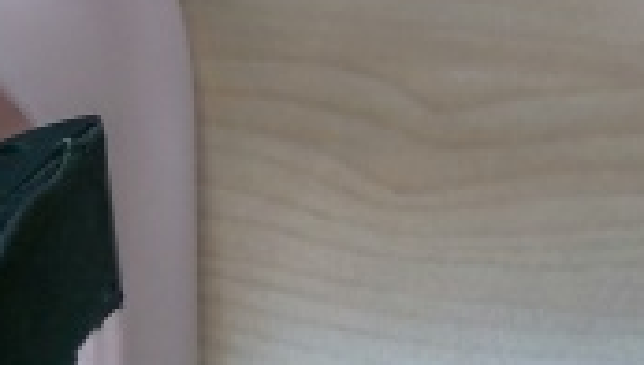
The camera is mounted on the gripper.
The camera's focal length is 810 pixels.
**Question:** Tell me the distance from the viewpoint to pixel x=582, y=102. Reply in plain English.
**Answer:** The camera is separated from pixel x=582, y=102 by 19.1 cm.

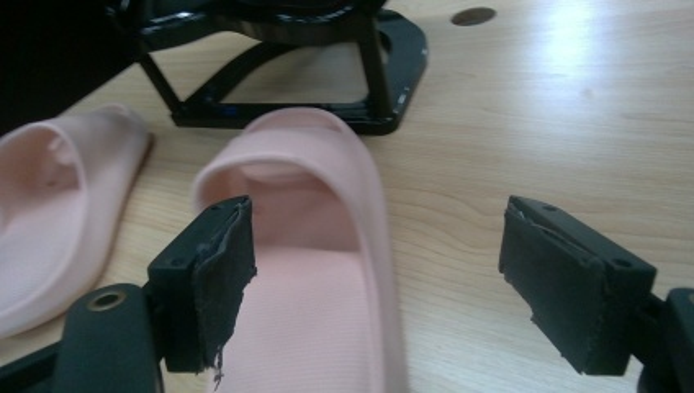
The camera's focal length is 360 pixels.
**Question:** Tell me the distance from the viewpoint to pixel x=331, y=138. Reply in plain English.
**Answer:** The camera is separated from pixel x=331, y=138 by 22.0 cm.

